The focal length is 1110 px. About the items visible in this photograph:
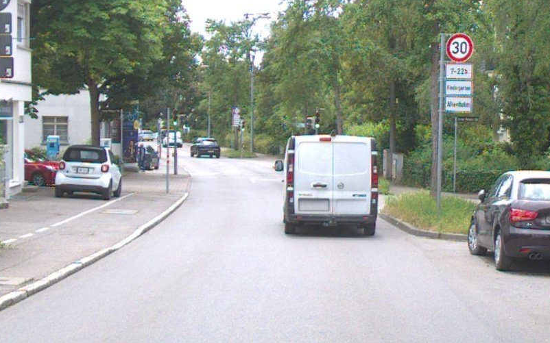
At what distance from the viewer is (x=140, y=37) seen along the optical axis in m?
41.6

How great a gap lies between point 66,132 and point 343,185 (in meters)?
46.6

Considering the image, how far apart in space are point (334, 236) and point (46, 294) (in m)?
9.28

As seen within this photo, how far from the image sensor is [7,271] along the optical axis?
1506cm

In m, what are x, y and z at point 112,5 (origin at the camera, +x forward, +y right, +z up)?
(37.84, -5.46, 5.34)

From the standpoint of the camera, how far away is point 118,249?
19290 mm

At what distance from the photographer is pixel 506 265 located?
15.7 meters

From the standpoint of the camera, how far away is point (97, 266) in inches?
647

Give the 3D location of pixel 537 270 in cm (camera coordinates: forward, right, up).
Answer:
(1584, 380, -138)

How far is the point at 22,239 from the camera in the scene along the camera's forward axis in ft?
67.3

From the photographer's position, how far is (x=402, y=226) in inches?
978

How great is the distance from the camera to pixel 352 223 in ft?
70.7

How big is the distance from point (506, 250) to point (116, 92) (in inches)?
1631

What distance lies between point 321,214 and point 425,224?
9.18 feet

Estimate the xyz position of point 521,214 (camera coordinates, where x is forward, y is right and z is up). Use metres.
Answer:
(15.52, 3.50, -0.59)

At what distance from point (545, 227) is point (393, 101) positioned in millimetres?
38703

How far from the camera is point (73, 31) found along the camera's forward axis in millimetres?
37950
